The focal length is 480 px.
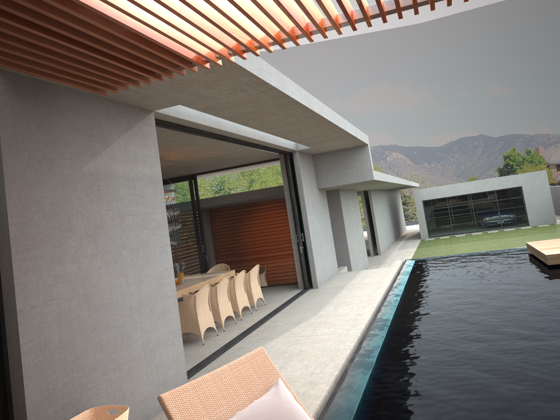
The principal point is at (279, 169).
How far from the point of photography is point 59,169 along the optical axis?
4.22 m

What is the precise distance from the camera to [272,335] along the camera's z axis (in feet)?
24.5

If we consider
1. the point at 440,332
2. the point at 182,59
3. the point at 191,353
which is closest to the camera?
the point at 182,59

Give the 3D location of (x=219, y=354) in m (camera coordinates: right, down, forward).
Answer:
(-0.84, 2.58, 6.73)

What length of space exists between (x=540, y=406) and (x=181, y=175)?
35.0 feet

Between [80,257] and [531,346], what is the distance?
4764 mm

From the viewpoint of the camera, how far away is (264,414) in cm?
214

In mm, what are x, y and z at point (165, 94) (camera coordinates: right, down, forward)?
(-1236, -804, 5213)

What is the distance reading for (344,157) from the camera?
41.5 feet

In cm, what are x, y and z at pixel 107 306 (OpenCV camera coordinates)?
(-161, 128, 450)

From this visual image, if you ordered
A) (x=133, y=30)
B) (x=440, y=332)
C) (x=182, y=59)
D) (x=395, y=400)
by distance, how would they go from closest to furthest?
(x=133, y=30) → (x=182, y=59) → (x=395, y=400) → (x=440, y=332)

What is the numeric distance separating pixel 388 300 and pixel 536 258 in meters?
4.35

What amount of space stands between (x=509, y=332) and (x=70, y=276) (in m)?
5.01

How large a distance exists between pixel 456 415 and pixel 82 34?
401cm

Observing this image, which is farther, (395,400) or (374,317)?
(374,317)

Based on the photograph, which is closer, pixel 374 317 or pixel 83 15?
pixel 83 15

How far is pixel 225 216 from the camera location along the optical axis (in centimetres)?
1700

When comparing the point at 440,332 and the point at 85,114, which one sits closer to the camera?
the point at 85,114

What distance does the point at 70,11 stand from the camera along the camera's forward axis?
2.64 m

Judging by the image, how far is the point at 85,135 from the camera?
15.1 ft

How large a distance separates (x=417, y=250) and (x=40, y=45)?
20737mm

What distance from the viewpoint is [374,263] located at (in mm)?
19067

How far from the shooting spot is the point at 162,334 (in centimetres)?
523
